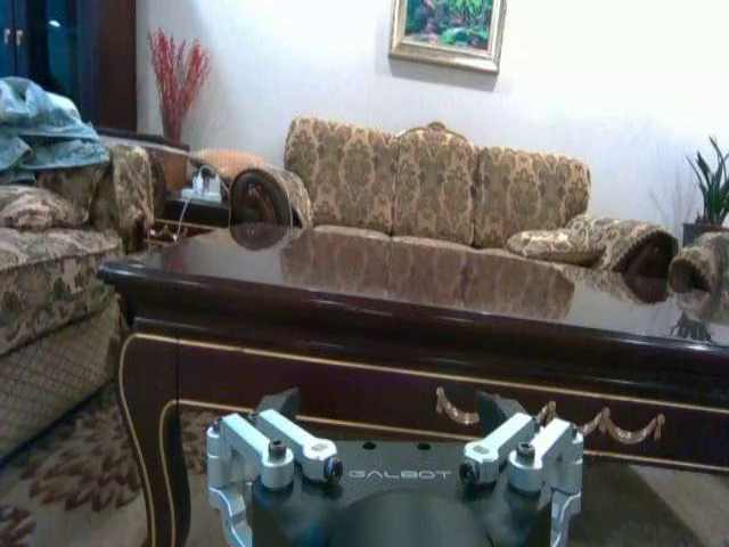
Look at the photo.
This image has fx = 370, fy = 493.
Q1. Range to point 340,337 in centimeters? Round it.
A1. approximately 70 centimeters

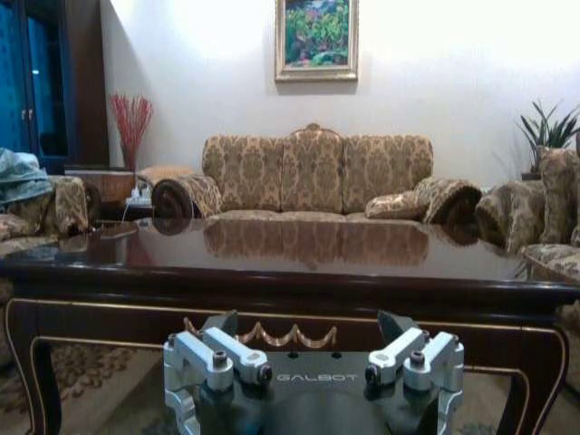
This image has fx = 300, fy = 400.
Q2. Range to point 465,306 in centimeters? Round it.
A2. approximately 81 centimeters

